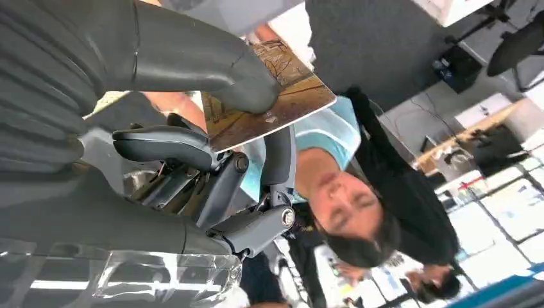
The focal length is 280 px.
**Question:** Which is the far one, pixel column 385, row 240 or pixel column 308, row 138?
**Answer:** Pixel column 308, row 138.

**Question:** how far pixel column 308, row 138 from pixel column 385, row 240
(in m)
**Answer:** Around 0.333m.

